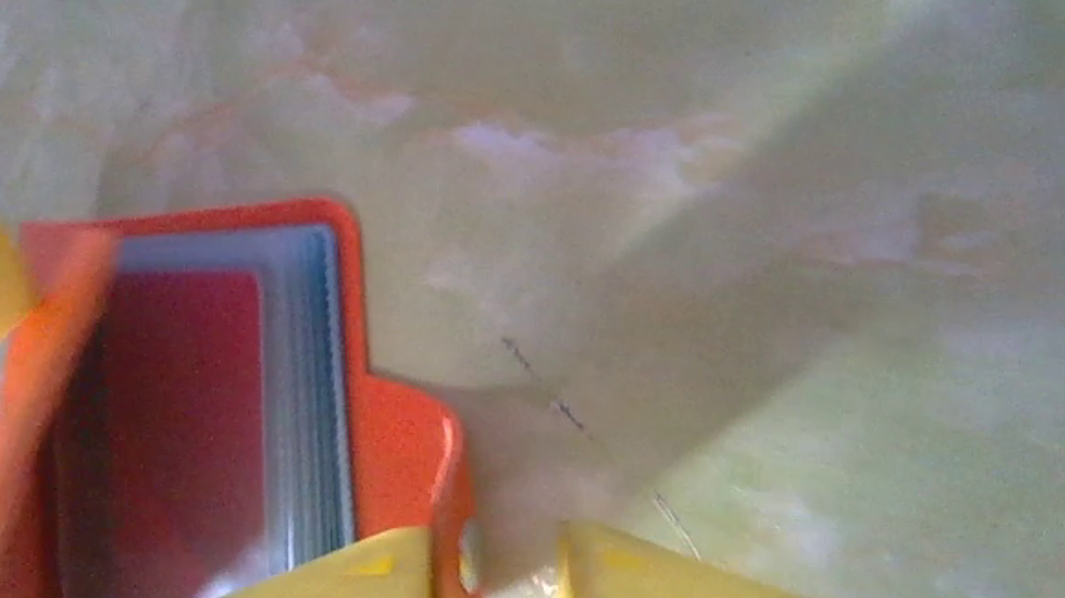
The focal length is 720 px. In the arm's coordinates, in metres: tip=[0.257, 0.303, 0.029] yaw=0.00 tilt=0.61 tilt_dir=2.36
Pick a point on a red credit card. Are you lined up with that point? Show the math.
Red credit card: pixel (177, 428)
Where the gripper would land if lowered straight down: (545, 518)
Gap right in the picture ≈ -0.071 m
Gap up in the picture ≈ 0.010 m
Picture right, in the arm's axes = (cos(yaw), sin(yaw)) = (cos(0.00), sin(0.00)) = (1.000, 0.000)
Picture up, in the arm's axes = (-sin(yaw), cos(yaw)) = (0.000, 1.000)
Move = gap right × picture right + gap up × picture up = -0.071 × (1.000, 0.000) + 0.010 × (0.000, 1.000) = (-0.071, 0.010) m
Goal = tip + move = (0.257, 0.303) + (-0.071, 0.010) = (0.186, 0.313) m
Length of the move = √((-0.071)² + 0.010²) = 0.072 m
Lined up (within 0.02 m)? 0.072 ≥ 0.02, so no
